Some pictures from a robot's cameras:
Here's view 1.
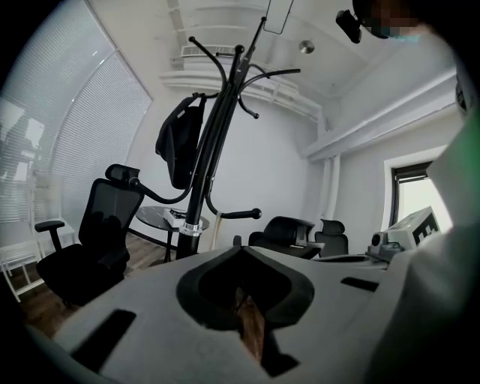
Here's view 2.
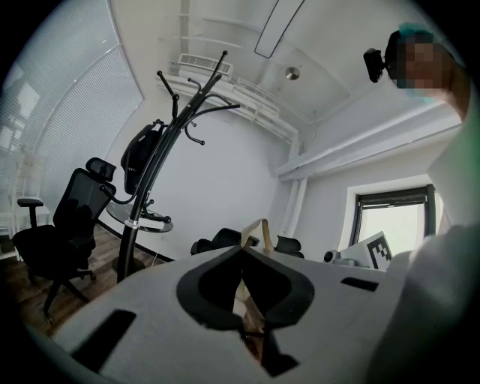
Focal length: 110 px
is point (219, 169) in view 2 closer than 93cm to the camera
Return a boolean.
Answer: False
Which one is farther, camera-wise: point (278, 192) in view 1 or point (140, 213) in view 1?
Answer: Point (278, 192) in view 1
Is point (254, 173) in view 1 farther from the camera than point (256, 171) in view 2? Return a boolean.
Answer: False
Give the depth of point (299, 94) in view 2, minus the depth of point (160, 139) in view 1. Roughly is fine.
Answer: 126cm
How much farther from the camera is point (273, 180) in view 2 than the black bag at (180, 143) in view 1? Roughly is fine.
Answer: 173cm
